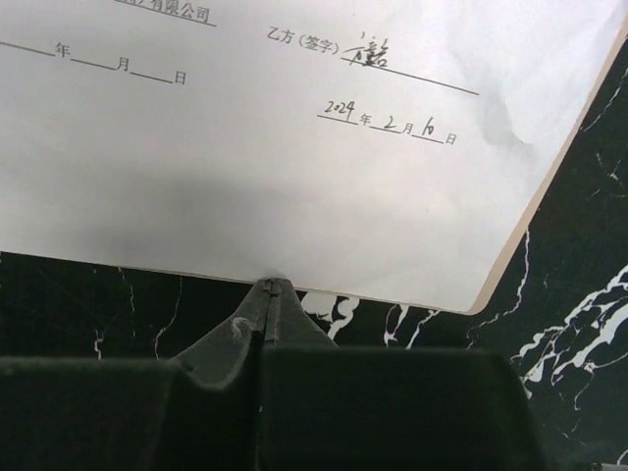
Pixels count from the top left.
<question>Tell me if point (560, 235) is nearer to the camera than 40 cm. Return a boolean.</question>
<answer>True</answer>
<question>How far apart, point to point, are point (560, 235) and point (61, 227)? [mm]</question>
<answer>174 mm</answer>
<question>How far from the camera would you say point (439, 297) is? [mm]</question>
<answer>165 mm</answer>
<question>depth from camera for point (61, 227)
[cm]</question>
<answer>12.7 cm</answer>
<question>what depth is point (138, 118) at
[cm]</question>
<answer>11.7 cm</answer>
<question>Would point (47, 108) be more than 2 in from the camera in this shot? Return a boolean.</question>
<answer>True</answer>
